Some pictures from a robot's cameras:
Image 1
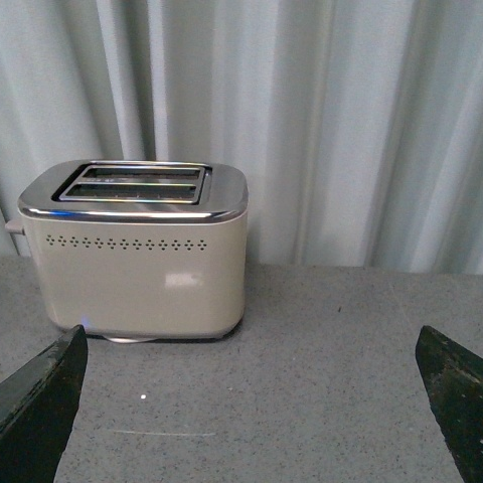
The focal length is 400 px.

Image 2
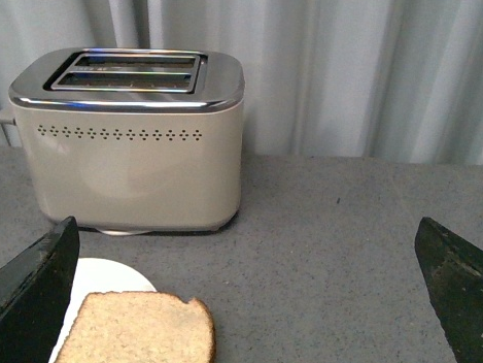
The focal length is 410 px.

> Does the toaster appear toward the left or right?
Left.
